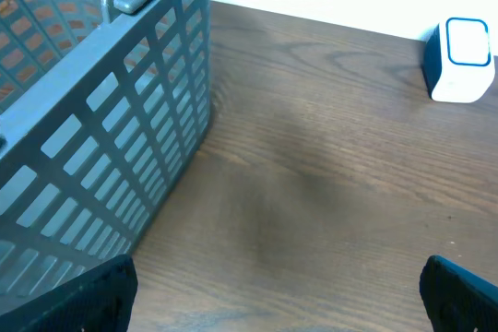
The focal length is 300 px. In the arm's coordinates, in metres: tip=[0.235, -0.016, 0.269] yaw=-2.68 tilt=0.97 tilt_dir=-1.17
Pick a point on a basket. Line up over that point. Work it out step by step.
Basket: pixel (96, 138)
Spot straight below the gripper: (252, 315)
Gap right in the image ≈ -0.111 m
Gap up in the image ≈ 0.091 m
Image right, in the arm's axes = (cos(yaw), sin(yaw)) = (cos(-2.68), sin(-2.68)) = (-0.895, -0.445)
Image up, in the arm's axes = (-sin(yaw), cos(yaw)) = (0.445, -0.895)
Move = gap right × image right + gap up × image up = -0.111 × (-0.895, -0.445) + 0.091 × (0.445, -0.895) = (0.140, -0.032) m
Target = tip + move = (0.235, -0.016) + (0.140, -0.032) = (0.375, -0.048) m
Length of the move = √(0.140² + (-0.032)²) = 0.144 m
Lined up before the move (within 0.02 m)? 0.144 ≥ 0.02, so no
